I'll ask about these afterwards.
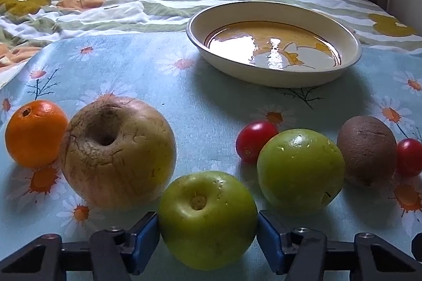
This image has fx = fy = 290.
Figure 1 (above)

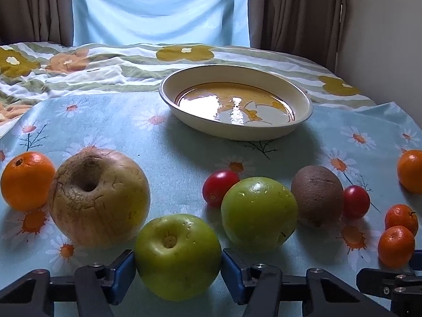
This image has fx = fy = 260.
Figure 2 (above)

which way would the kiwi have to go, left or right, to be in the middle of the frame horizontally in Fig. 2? Left.
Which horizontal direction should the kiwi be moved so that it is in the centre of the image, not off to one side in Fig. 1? Left.
